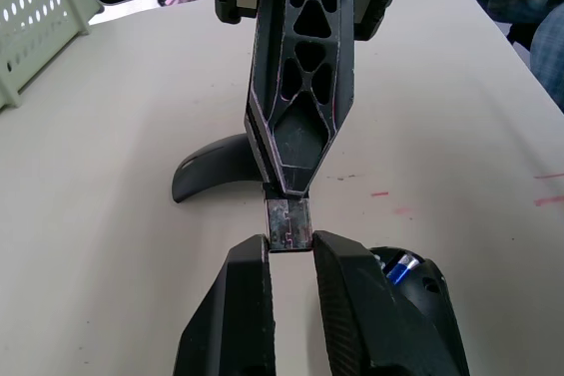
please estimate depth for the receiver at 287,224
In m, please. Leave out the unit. 0.099
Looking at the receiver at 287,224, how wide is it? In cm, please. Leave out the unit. 1.1
